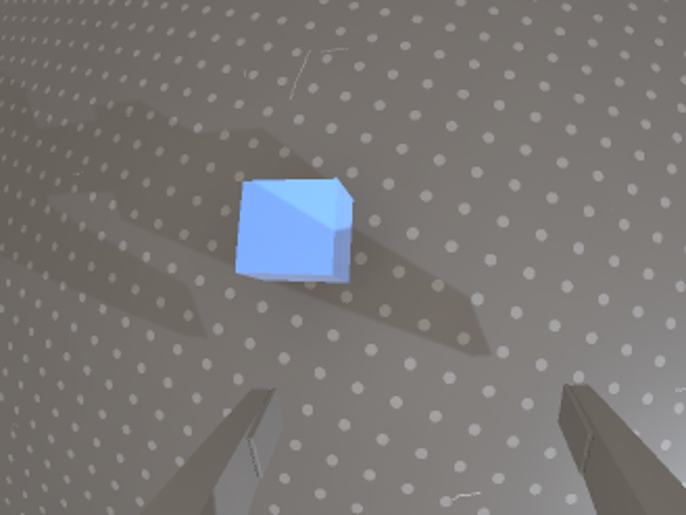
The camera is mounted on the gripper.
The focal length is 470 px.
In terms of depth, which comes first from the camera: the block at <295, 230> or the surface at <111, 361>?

the block at <295, 230>

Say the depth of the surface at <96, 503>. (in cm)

19.2 centimeters

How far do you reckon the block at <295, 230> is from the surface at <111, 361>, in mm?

115 millimeters

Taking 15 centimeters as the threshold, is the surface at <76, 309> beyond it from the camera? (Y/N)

Y

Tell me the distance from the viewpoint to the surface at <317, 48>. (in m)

0.198 meters

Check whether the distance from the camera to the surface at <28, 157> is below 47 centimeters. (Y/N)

Y

